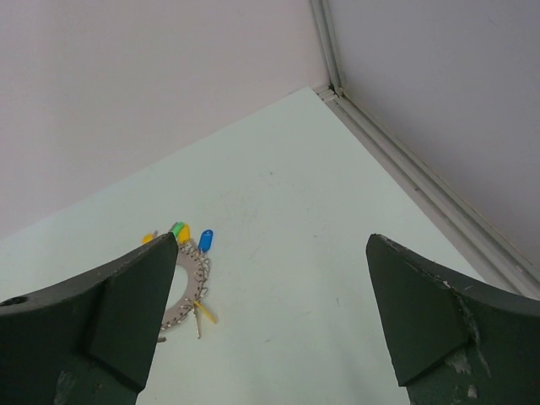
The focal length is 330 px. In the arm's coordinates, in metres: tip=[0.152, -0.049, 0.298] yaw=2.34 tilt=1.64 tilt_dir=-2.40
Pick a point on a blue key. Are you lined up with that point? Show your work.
Blue key: pixel (205, 242)
Spot straight below the gripper: (371, 398)
Gap right in the picture ≈ -0.235 m
Gap up in the picture ≈ 0.259 m
Picture right, in the arm's axes = (cos(yaw), sin(yaw)) = (cos(2.34), sin(2.34)) = (-0.696, 0.718)
Picture up, in the arm's axes = (-sin(yaw), cos(yaw)) = (-0.718, -0.696)
Move = gap right × picture right + gap up × picture up = -0.235 × (-0.696, 0.718) + 0.259 × (-0.718, -0.696) = (-0.022, -0.349) m
New position = tip + move = (0.152, -0.049) + (-0.022, -0.349) = (0.130, -0.398) m
Distance to move = √((-0.022)² + (-0.349)²) = 0.350 m
Lined up (within 0.02 m)? 0.350 ≥ 0.02, so no
